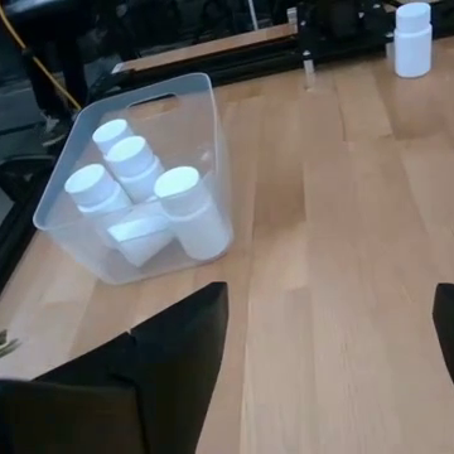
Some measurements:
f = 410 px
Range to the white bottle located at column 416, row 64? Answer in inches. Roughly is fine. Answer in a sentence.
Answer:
The white bottle located at column 416, row 64 lies at roughly 18 inches from the camera.
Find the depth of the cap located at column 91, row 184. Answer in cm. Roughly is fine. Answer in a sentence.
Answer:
The range from the camera to the cap located at column 91, row 184 is 33 centimetres.
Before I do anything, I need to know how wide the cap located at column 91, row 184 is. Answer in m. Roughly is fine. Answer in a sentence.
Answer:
The real width of the cap located at column 91, row 184 is roughly 0.04 metres.
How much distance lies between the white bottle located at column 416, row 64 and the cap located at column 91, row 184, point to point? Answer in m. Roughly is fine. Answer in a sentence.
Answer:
The estimated distance from the cap located at column 91, row 184 to the white bottle located at column 416, row 64 is 0.37 metres.
